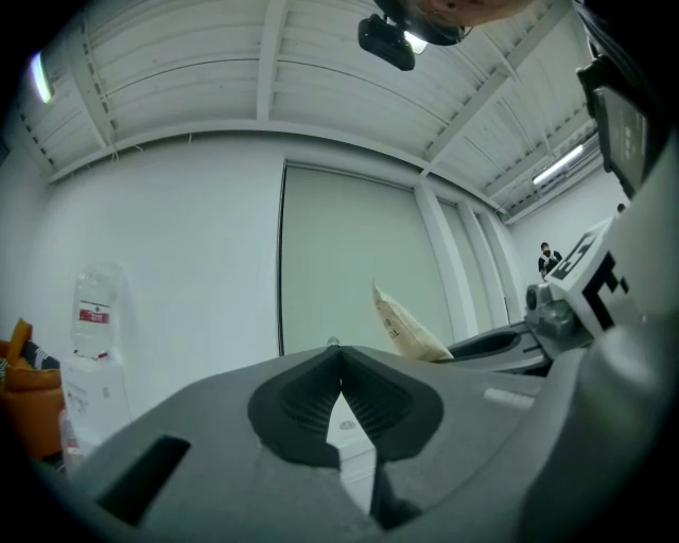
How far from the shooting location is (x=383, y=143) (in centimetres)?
141.9

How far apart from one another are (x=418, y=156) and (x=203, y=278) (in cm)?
253.8

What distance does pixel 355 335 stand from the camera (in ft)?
3.43

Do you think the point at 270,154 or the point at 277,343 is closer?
the point at 277,343

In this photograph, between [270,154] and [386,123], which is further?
[386,123]

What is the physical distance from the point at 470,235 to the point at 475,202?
0.89 metres

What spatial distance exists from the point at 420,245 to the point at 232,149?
206.9 centimetres

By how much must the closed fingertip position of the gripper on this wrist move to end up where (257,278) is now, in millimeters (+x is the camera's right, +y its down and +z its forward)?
(-460, -6, 702)

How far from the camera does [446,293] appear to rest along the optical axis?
1.49 m

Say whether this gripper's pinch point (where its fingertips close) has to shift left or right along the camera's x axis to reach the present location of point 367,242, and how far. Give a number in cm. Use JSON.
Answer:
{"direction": "right", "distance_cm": 22.7}

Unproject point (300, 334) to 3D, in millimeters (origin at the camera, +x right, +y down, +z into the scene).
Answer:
(-245, 402, 934)

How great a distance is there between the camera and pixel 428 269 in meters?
1.52

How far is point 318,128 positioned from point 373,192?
863 mm

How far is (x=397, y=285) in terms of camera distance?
1.31m

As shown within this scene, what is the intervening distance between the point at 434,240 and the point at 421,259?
1.142 feet

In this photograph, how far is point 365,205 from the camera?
153.4 cm

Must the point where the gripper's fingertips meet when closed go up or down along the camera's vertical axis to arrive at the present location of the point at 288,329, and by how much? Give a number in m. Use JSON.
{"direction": "down", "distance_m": 0.312}

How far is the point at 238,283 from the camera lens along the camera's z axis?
2.520 ft

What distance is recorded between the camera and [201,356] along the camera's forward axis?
58.2 cm

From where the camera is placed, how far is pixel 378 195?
5.464 ft

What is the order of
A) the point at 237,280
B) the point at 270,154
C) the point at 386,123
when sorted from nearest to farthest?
1. the point at 237,280
2. the point at 270,154
3. the point at 386,123

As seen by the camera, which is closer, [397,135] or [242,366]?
[242,366]

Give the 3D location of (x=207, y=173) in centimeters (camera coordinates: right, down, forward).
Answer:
(-102.8, -74.7, 91.3)

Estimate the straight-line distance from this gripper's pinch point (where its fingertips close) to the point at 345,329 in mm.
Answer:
993

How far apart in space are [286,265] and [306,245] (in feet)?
0.70

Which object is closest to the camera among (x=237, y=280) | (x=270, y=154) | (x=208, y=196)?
(x=237, y=280)

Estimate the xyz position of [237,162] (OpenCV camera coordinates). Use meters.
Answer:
(-0.842, -0.874, 1.029)
